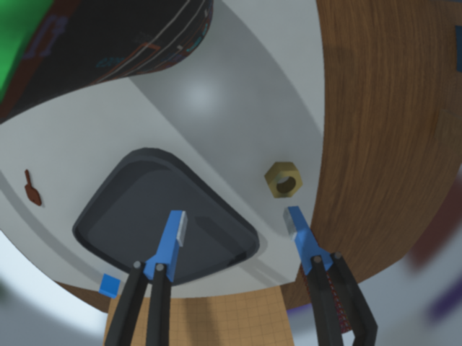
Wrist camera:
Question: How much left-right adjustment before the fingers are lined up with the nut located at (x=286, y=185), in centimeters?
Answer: right by 4.3 centimeters

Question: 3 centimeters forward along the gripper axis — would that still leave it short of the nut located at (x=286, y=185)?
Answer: no

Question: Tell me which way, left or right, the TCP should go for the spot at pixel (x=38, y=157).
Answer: left

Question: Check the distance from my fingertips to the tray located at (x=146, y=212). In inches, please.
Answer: 3.2 inches

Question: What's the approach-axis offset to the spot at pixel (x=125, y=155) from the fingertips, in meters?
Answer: 0.015 meters

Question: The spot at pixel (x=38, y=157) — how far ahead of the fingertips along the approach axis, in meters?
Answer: 0.008 meters

